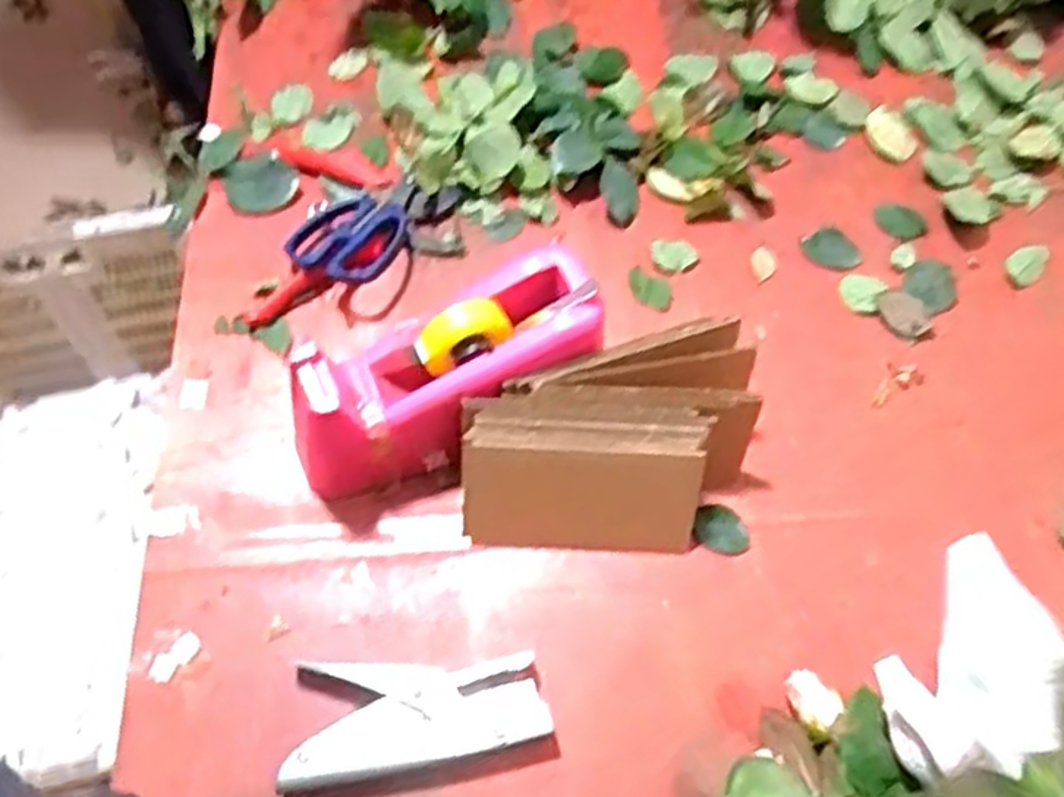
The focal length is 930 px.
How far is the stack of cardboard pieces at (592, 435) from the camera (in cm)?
58.0
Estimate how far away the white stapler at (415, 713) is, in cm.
53.4
